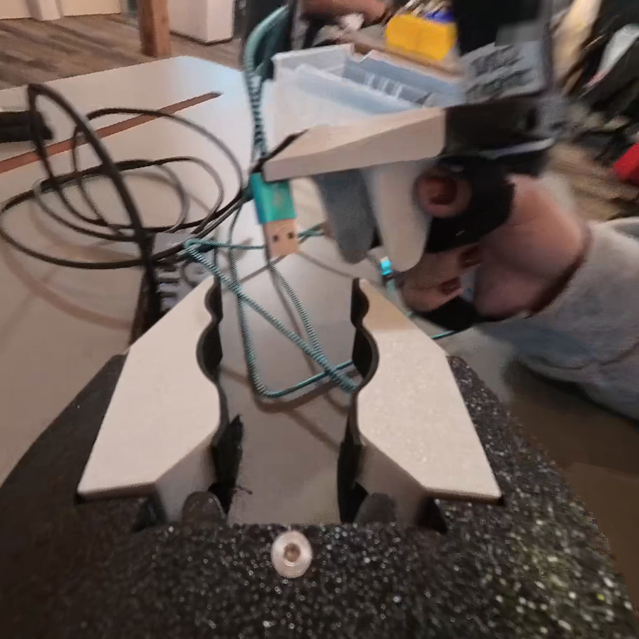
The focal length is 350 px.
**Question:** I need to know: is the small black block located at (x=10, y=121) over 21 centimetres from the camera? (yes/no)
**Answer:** Yes.

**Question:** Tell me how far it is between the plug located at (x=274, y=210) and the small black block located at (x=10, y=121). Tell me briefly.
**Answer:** Around 40.0 centimetres, point to point.

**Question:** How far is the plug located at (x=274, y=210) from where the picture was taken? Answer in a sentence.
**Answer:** That's 11.7 centimetres.

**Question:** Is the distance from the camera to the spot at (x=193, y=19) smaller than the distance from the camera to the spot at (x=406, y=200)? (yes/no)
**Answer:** No.

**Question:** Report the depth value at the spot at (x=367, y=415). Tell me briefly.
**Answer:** 7.7 centimetres, roughly.

